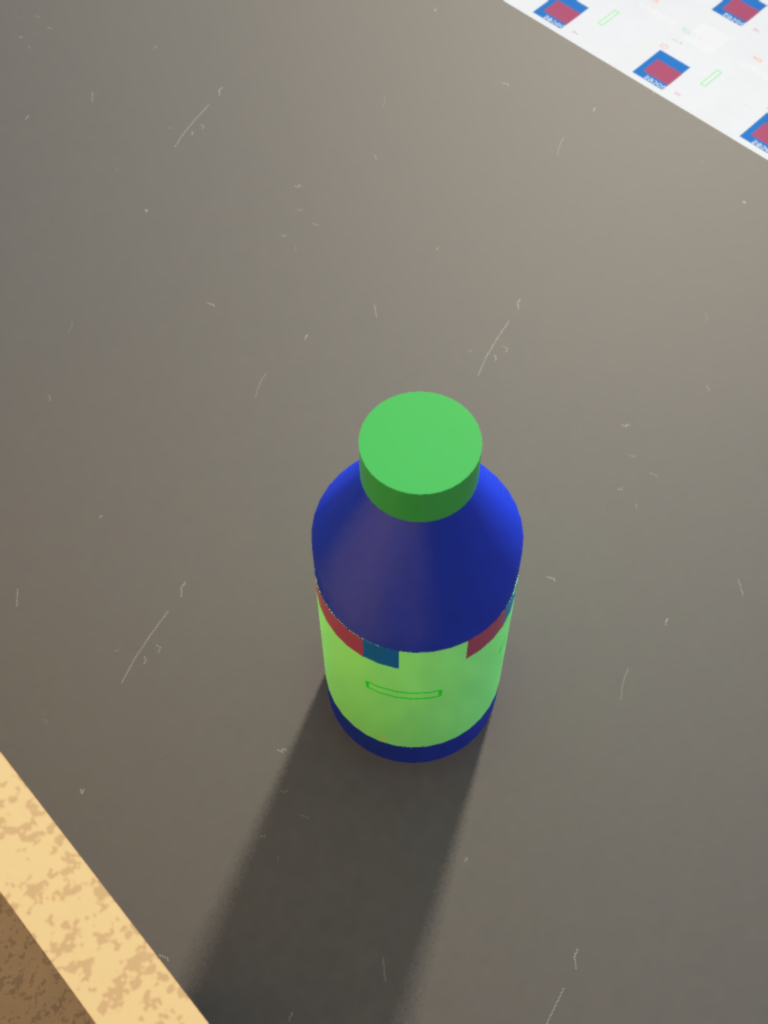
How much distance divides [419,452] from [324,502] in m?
0.048

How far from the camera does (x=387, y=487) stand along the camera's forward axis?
30.3 cm

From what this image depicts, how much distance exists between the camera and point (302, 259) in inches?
20.94

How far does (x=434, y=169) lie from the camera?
55.8cm

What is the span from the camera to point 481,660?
366 millimetres

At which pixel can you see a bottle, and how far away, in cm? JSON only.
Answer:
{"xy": [415, 581], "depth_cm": 32.4}

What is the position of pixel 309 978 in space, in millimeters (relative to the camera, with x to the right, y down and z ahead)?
(-23, 141, 385)

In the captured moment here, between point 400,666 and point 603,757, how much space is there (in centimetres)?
10.3

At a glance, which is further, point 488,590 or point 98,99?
point 98,99

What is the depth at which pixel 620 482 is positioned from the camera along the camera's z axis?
0.475 metres

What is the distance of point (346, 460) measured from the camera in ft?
1.577

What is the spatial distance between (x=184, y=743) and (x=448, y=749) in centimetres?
8.8

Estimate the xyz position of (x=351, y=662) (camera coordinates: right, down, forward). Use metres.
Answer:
(-0.009, 0.043, 0.367)

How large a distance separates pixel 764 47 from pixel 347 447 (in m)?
1.489

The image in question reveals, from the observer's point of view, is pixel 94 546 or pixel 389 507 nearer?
pixel 389 507

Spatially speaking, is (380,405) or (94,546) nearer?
(380,405)

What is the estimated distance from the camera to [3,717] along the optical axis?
42.9cm

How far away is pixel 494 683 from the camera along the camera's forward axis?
400mm
